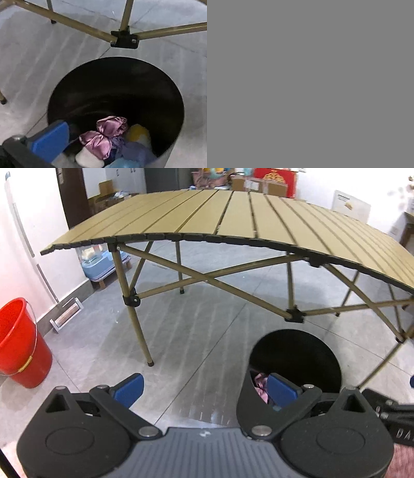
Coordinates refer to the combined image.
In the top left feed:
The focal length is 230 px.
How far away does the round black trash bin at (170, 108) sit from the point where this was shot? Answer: 416 mm
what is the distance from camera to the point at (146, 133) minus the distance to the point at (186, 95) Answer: -148 mm
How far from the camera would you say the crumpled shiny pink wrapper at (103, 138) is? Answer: 510 mm
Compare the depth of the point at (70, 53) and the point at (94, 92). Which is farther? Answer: The point at (70, 53)
